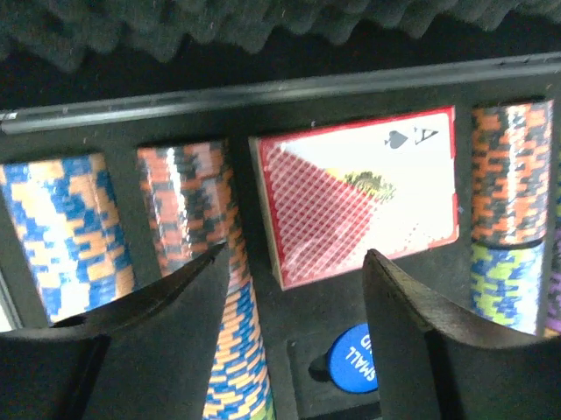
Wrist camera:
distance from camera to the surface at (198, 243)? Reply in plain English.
Around 15.9 cm.
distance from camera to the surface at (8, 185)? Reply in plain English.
Around 14.8 cm.
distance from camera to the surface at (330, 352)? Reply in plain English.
Around 21.4 cm.
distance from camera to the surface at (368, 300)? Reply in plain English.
Around 13.6 cm.
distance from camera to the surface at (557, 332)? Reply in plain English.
Around 20.8 cm.
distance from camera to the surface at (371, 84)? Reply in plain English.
Around 16.4 cm.
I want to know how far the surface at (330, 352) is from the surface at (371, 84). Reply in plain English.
Best guess: 14.6 cm.
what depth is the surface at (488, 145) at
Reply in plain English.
Somewhere near 17.0 cm.
